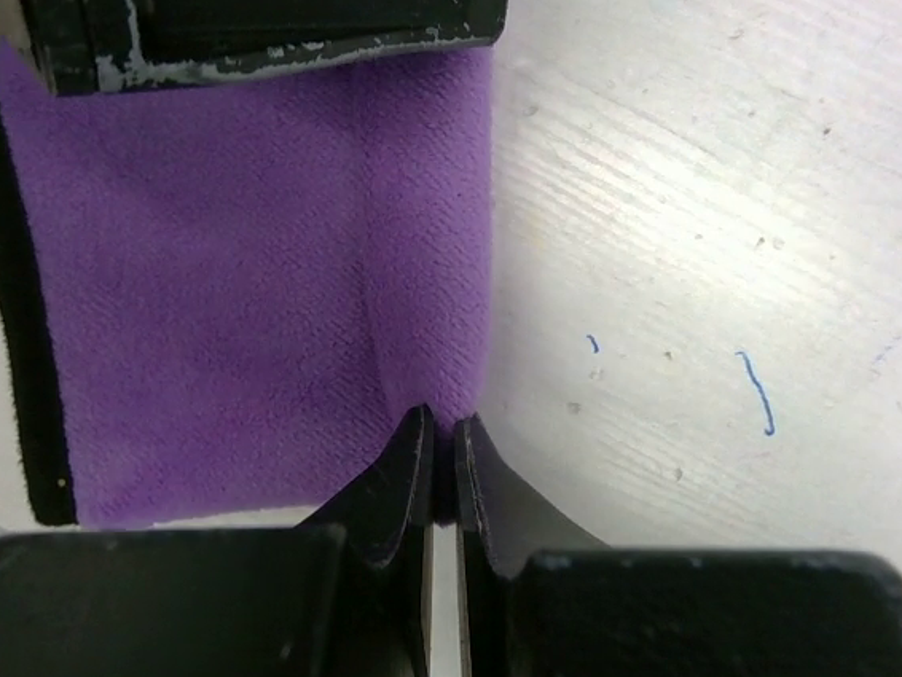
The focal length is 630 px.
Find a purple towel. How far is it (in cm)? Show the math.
Pixel: (263, 252)
Edges: (42, 288), (488, 288)
Size in the image = 488 − 42 = 446 px
True size ≈ 11.6 cm
Distance = focal length × true size ÷ size in the image = 630 × 11.6 ÷ 446 = 16.4 cm
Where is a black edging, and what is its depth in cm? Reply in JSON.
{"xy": [0, 206], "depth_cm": 15.9}
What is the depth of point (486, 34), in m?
0.123
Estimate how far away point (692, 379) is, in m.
0.164
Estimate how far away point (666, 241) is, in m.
0.160
